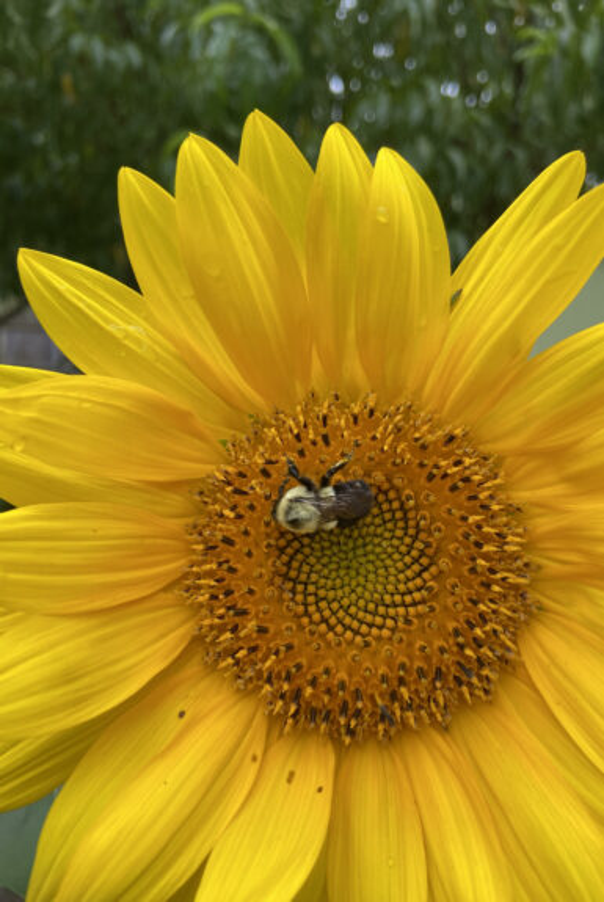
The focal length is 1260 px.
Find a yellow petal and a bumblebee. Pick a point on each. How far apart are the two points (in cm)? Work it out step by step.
Yellow petal: pixel (336, 254), depth ≈ 19.7 cm
Bumblebee: pixel (322, 501), depth ≈ 19.5 cm
Gap in the image plane ≈ 3.8 cm
Depth gap = 19.7 − 19.5 = 0.2 cm
Distance = √(gap in the image plane² + depth gap²) = √(3.8² + 0.2²) = 3.8 cm
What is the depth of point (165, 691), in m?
0.203
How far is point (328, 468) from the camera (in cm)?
20.8
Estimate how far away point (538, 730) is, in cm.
19.9
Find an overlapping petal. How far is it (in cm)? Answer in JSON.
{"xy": [242, 272], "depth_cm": 19.7}
